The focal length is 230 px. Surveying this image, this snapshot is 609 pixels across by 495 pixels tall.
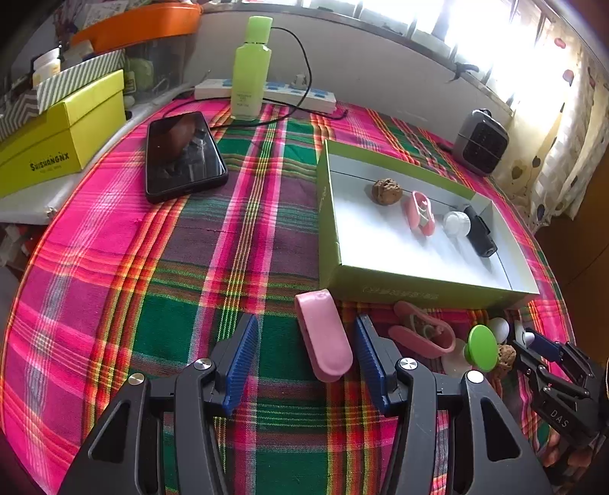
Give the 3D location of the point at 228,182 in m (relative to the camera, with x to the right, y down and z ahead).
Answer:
(-0.066, -0.066, 0.189)

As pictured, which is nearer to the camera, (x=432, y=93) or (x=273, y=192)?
(x=273, y=192)

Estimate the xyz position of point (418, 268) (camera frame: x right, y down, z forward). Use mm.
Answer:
(93, 8, 174)

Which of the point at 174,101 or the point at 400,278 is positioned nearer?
the point at 400,278

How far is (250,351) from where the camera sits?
105 millimetres

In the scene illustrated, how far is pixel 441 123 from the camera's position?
511 mm

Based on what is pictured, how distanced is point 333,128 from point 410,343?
30.3cm

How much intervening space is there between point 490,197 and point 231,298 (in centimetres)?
46.8

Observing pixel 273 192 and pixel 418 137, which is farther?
pixel 418 137

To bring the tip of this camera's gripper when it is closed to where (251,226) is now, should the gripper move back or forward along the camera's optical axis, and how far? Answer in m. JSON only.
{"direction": "forward", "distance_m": 0.033}

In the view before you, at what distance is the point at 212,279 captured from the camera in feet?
0.45

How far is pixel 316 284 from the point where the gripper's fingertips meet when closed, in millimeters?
26

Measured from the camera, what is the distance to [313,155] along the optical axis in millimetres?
240

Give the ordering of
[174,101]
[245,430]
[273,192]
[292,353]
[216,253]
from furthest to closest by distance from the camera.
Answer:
[174,101], [273,192], [216,253], [292,353], [245,430]

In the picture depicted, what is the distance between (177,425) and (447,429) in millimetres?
155

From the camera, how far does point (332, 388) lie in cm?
11.3

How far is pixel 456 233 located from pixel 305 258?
0.521 ft

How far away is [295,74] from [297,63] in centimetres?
3.0

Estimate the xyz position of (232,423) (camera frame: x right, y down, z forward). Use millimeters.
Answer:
(-36, 82, 92)

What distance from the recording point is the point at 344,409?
0.11m

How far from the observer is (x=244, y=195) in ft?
0.60

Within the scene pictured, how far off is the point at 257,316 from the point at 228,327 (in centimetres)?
1.8

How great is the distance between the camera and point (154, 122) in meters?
0.21

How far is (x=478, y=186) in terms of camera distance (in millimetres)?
345

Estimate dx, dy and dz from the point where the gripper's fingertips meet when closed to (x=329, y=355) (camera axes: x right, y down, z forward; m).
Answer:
(0.012, 0.010, -0.028)

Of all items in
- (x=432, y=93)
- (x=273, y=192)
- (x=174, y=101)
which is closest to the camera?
(x=273, y=192)

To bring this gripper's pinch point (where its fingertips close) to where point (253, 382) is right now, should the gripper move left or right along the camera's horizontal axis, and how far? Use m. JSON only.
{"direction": "left", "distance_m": 0.026}
